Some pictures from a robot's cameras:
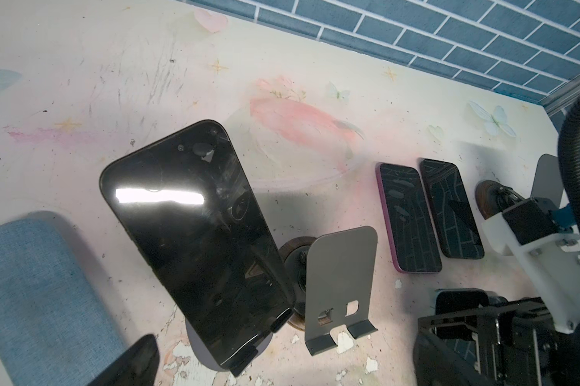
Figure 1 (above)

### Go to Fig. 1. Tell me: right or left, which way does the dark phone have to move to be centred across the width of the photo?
Right.

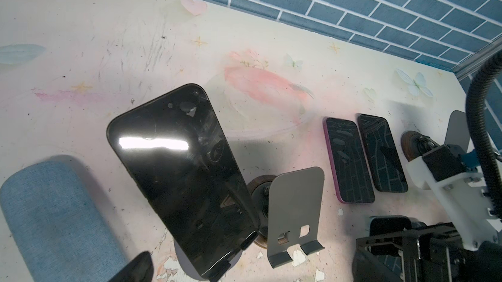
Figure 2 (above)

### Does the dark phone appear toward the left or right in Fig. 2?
Left.

